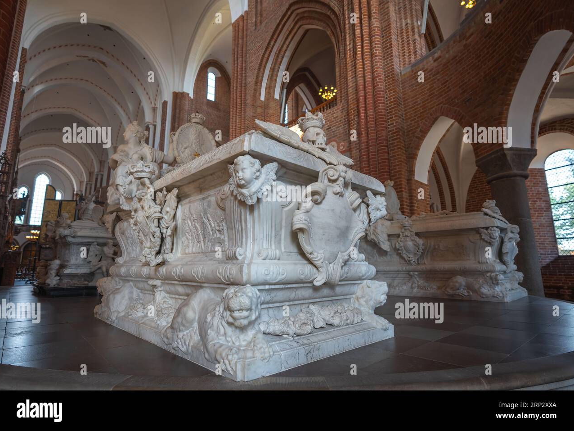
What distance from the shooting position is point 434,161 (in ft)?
44.1

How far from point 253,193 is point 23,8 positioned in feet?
33.9

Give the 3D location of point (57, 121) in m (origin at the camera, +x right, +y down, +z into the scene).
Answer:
(-17.45, -7.16, 24.52)

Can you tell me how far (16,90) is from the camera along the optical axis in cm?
1030

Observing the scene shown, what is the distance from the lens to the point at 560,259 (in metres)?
10.5

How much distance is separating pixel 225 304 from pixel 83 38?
19.5 m

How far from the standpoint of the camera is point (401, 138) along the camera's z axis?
7359 mm

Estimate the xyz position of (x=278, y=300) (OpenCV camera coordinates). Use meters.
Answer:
(-0.05, 0.50, 1.89)

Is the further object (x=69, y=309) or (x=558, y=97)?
(x=558, y=97)

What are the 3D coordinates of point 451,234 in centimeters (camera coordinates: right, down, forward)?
(233, 27, 457)

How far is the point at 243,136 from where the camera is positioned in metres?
1.76

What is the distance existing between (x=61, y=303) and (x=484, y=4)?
8389 mm

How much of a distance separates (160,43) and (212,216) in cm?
1596

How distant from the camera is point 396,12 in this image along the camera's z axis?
766 cm

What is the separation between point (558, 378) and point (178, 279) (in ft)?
7.17

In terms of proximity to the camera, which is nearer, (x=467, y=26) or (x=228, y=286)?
(x=228, y=286)

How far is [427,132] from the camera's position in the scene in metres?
7.07

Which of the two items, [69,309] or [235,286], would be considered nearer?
[235,286]

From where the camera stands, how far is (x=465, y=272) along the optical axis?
14.5 feet

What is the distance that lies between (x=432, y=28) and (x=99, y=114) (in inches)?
852

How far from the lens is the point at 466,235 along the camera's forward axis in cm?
443

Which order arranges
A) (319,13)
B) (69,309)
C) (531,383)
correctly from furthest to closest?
1. (319,13)
2. (69,309)
3. (531,383)

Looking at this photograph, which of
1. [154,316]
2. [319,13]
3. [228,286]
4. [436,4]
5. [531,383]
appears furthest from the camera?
[436,4]
